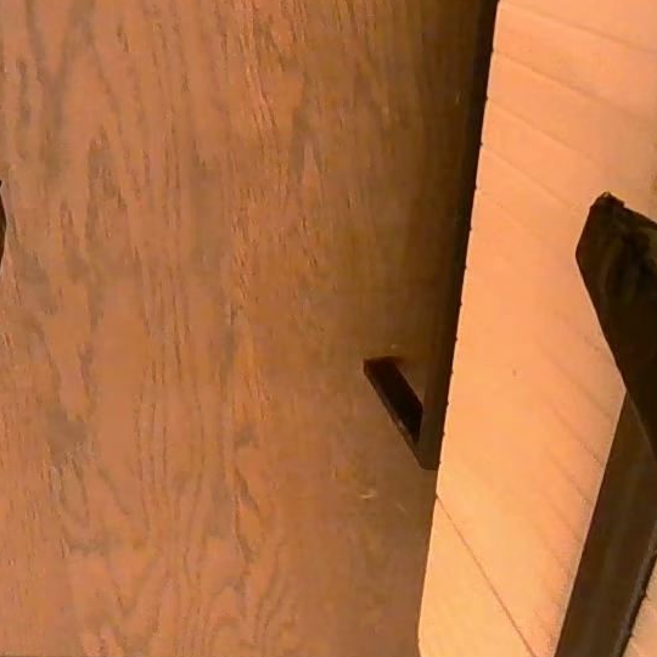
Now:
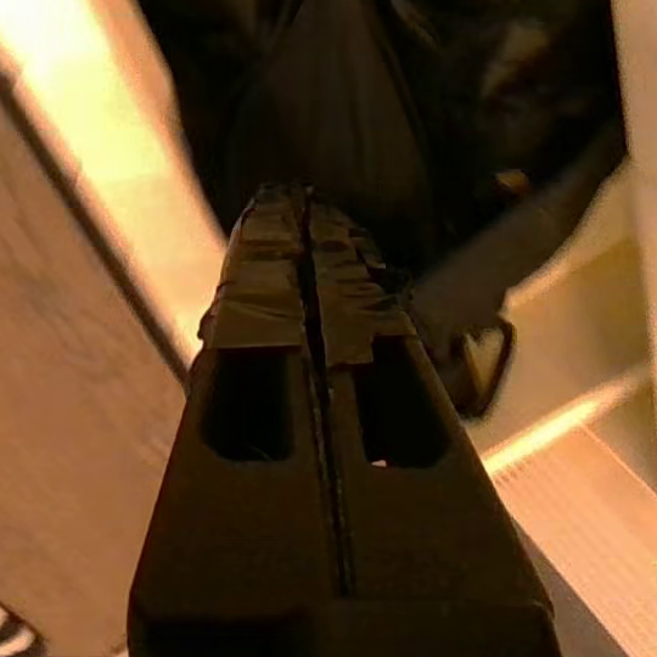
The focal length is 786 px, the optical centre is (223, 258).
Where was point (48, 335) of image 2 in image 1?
[49, 484]
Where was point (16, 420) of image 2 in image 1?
out of view
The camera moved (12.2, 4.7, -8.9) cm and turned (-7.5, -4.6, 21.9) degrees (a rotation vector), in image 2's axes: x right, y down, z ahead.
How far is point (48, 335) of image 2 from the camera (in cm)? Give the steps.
In image 1: (49, 484)
Lens distortion: small
Corrected for the turn = (49, 484) rotated by (7.5, 4.6, -21.9) degrees = (191, 411)
Shift in x = 191 - 48 = 143 px
Pixels from centre = 191 - 223 = -32 px
Depth = (focal length * move right - pixels from centre * move ahead) / shift = (786 * 12.2 - (-32) * (-8.9)) / 143 = (9589.2 - 284.8) / 143 = 9304.4 / 143 = 65.1 cm
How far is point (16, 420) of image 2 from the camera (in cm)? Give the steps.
In image 1: out of view, so can't triangulate
Estimated depth: about 68.2 cm
